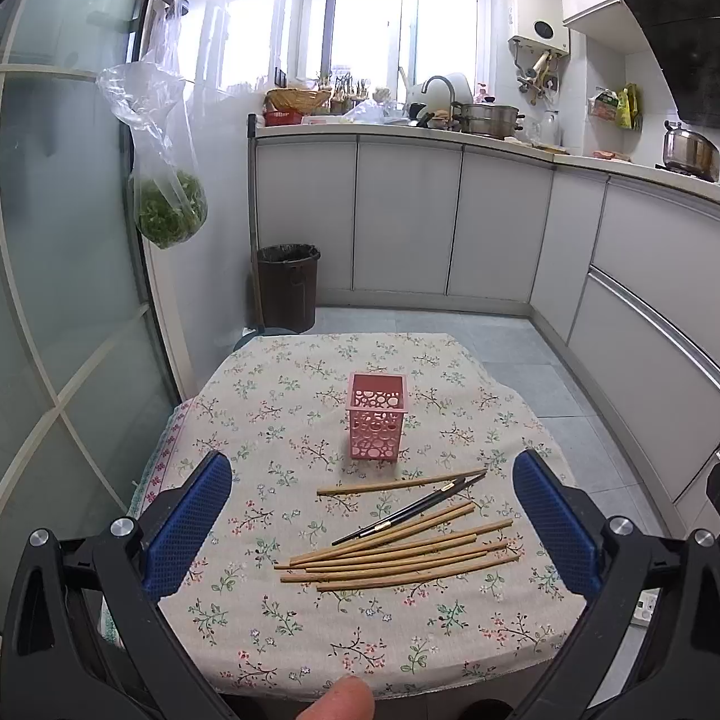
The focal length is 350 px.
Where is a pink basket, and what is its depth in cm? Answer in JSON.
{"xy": [375, 397], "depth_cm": 49.4}
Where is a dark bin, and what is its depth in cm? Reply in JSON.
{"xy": [288, 268], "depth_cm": 112.8}
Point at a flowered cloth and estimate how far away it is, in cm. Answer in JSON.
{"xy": [273, 407], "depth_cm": 55.8}
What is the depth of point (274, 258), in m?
1.304
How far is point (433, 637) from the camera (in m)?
0.263
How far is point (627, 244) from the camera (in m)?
0.772
